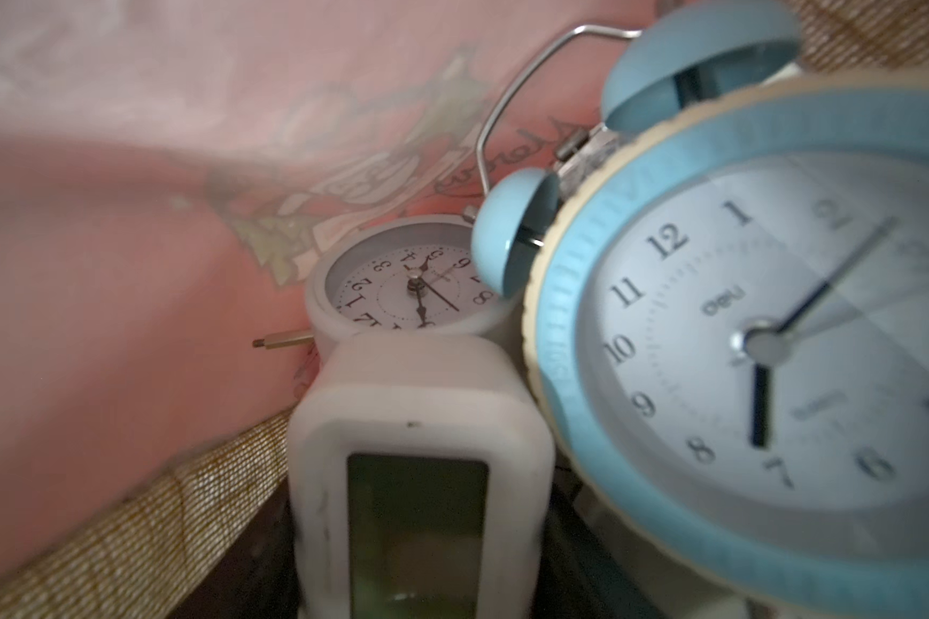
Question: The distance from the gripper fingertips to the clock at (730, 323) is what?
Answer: My estimate: 3.1 in.

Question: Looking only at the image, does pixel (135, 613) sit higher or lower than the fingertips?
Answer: Pixel (135, 613) is lower in the image.

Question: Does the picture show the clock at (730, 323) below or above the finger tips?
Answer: In the picture, the clock at (730, 323) is above the finger tips.

